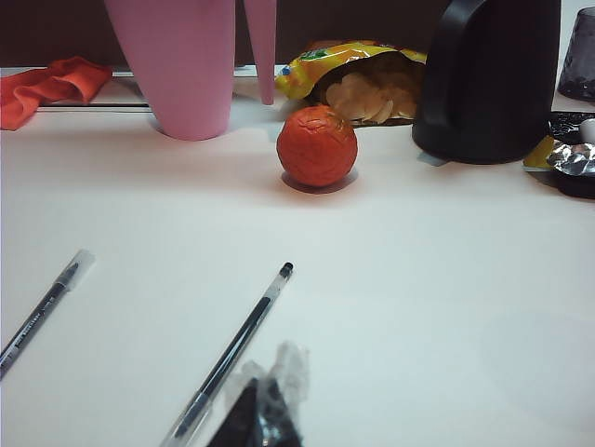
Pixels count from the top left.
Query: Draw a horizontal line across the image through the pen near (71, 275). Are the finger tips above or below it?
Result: Below
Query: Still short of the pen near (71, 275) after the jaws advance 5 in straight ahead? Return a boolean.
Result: True
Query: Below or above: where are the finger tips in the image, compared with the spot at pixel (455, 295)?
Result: Below
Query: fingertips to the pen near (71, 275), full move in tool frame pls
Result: 6.5 in left, 4.6 in down and 7.2 in forward
